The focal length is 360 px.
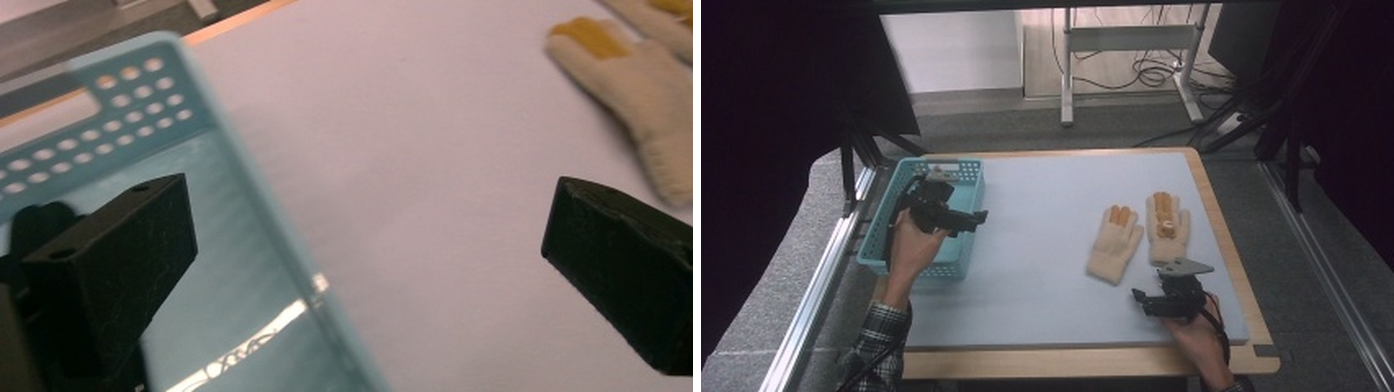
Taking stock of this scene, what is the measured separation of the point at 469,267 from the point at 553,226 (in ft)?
0.555

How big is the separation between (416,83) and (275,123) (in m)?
0.128

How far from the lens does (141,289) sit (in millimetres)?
66

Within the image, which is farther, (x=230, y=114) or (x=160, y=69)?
(x=230, y=114)

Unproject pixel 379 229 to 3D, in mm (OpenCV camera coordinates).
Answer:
(23, 23, 249)

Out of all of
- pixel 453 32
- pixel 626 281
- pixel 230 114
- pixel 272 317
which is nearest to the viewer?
pixel 626 281

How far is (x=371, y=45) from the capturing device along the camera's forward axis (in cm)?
33.5

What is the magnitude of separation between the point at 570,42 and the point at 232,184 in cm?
31.9

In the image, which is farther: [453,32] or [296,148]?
[453,32]

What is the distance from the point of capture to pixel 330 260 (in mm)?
238

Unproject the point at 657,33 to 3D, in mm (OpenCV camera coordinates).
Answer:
(291, -152, 329)

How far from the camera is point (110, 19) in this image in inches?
46.61

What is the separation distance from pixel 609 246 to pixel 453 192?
0.665 ft

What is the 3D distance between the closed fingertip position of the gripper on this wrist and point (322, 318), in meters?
0.134

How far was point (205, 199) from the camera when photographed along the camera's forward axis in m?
0.255

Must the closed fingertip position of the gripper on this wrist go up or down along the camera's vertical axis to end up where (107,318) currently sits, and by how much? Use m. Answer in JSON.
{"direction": "down", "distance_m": 0.025}

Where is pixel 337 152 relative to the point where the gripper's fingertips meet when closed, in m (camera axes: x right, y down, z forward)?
(-0.012, -0.029, 0.170)

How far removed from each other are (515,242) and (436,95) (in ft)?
0.460

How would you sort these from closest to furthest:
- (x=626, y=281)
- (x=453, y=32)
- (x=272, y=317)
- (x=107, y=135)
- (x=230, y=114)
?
(x=626, y=281) → (x=272, y=317) → (x=107, y=135) → (x=230, y=114) → (x=453, y=32)

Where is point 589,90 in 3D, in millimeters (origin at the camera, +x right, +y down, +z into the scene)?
(209, -91, 303)

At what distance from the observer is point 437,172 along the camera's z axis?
0.271 meters

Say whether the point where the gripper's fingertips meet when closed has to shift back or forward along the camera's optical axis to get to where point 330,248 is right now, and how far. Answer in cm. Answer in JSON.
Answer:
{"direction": "forward", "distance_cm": 13.4}

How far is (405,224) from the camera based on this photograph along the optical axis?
0.823 feet

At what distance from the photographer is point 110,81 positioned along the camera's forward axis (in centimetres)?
22.3

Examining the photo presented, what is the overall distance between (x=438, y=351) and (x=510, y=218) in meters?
0.108

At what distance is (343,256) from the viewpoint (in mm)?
240

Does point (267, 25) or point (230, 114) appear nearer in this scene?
point (230, 114)
